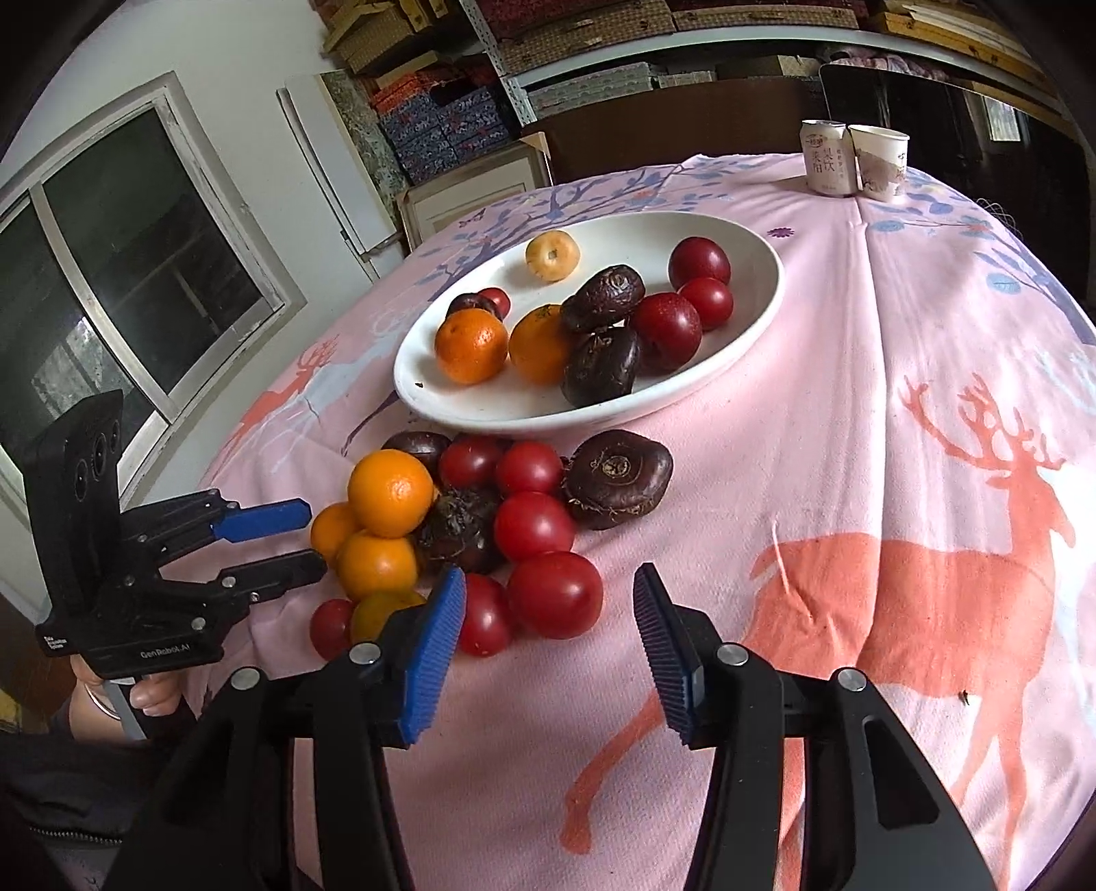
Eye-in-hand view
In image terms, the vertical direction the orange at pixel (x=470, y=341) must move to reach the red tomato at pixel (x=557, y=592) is down.
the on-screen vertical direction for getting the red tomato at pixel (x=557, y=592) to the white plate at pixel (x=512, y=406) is up
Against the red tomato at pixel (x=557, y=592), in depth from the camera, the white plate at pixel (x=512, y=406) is farther.
